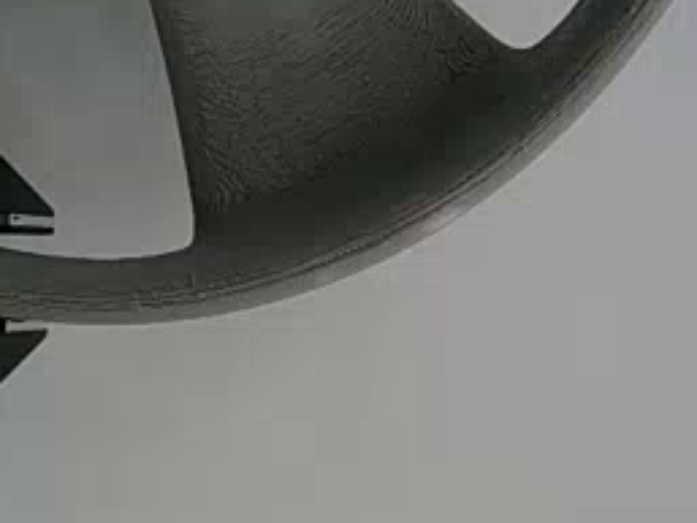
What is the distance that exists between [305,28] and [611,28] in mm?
60

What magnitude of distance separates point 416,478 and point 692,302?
4.69 inches

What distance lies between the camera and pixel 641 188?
0.221 metres

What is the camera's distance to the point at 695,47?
219 millimetres

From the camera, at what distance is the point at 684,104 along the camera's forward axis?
22.0 cm

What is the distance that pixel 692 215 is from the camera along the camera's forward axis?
0.730 feet

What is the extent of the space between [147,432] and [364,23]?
16.6cm

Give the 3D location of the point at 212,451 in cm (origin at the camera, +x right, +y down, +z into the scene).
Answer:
(-5.2, 7.3, 21.8)

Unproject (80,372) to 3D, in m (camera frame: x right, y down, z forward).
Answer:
(-0.102, 0.042, 0.213)

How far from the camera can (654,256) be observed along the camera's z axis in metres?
0.223

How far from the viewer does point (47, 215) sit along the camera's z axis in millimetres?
129

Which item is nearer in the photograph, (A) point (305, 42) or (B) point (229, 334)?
(A) point (305, 42)

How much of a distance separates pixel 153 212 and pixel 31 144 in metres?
0.052

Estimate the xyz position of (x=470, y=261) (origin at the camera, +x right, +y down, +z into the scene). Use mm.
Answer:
(43, 0, 219)

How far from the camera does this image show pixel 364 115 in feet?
0.430

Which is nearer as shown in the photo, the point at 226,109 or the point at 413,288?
the point at 226,109

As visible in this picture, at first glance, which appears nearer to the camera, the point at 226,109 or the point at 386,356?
the point at 226,109

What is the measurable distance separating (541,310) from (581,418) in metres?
0.043

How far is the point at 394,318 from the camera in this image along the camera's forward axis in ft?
0.718

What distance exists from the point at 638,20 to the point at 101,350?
0.634 feet

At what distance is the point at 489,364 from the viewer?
0.222 meters
